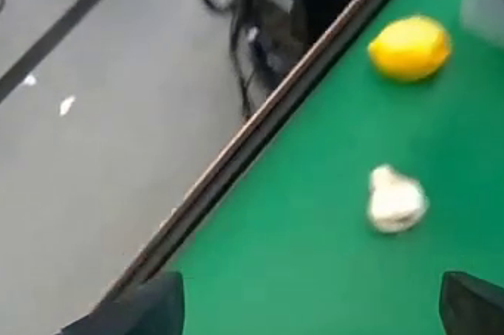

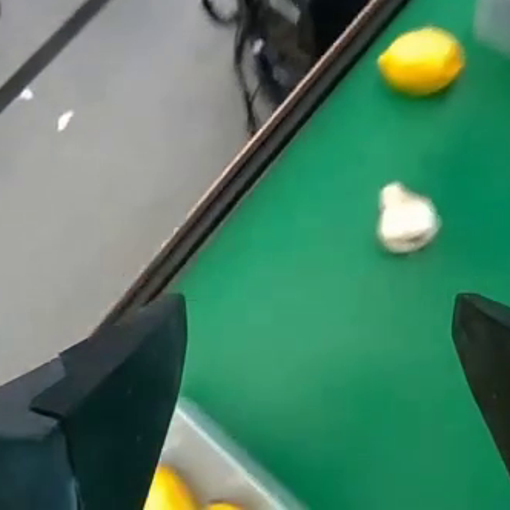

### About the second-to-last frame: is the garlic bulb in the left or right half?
right

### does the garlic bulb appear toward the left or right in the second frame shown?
right

